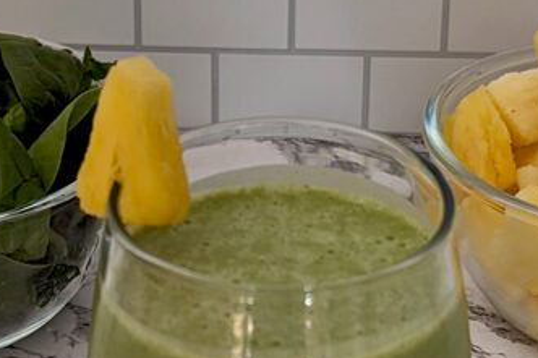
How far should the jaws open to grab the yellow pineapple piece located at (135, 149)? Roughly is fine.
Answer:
2 cm
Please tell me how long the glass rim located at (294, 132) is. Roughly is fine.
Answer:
8 cm
